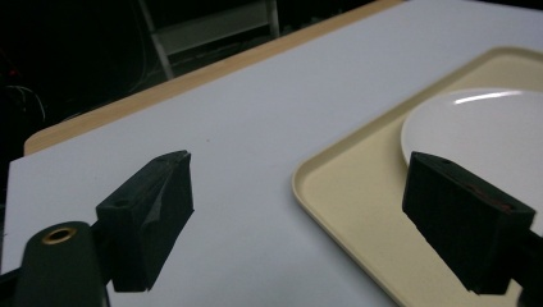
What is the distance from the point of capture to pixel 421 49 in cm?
42.2

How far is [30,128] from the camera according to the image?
128.9 cm

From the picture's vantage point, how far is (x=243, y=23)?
1.732 metres

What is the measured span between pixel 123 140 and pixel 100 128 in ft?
0.174

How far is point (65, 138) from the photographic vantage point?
38.3 cm

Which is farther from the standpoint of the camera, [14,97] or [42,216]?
[14,97]

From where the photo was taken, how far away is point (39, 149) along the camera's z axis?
37.7cm

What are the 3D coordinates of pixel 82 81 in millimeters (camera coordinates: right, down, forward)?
(-991, -381, 1445)

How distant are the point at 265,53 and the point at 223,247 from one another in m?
0.399

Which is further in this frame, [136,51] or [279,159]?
[136,51]

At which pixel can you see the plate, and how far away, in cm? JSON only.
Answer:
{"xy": [473, 125], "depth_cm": 28.3}

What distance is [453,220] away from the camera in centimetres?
7.7

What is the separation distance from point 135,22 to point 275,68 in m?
1.374

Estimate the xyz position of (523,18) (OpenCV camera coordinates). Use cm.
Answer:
(41.8, -22.5, 46.1)

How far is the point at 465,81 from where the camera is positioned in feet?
1.117

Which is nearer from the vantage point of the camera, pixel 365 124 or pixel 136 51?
pixel 365 124

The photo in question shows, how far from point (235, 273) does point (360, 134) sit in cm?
17.6

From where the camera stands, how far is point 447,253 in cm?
8.0
